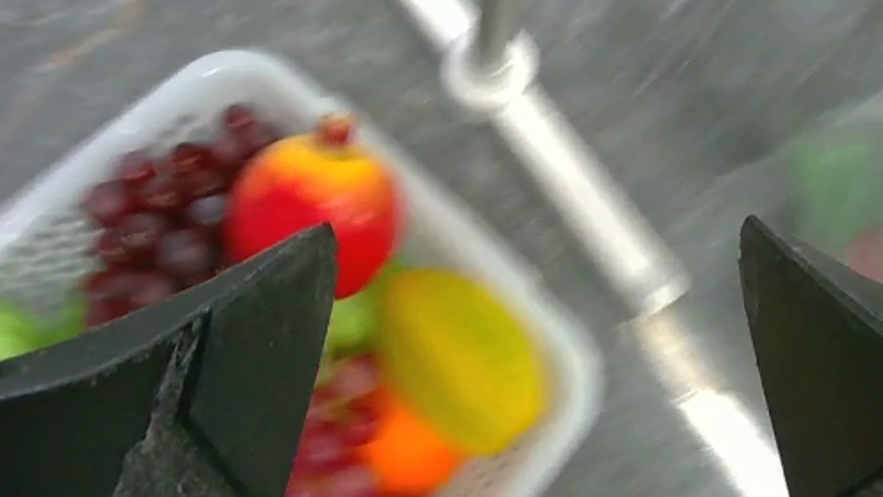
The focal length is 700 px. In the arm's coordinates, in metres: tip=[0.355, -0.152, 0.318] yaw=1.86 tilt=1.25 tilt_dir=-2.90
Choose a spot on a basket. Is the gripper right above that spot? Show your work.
Basket: pixel (25, 255)
Going straight down, the gripper lands at: (488, 331)
Error right in the picture ≈ -0.216 m
Error up in the picture ≈ 0.034 m
Picture right, in the arm's axes = (cos(yaw), sin(yaw)) = (cos(1.86), sin(1.86)) = (-0.285, 0.958)
Picture up, in the arm's axes = (-sin(yaw), cos(yaw)) = (-0.958, -0.285)
Move = error right · picture right + error up · picture up = -0.216 · (-0.285, 0.958) + 0.034 · (-0.958, -0.285) = (0.029, -0.217) m
Target = tip + move = (0.355, -0.152) + (0.029, -0.217) = (0.384, -0.369) m
Distance to move = √(0.029² + (-0.217)²) = 0.219 m
Lined up (within 0.02 m)? 0.219 ≥ 0.02, so no
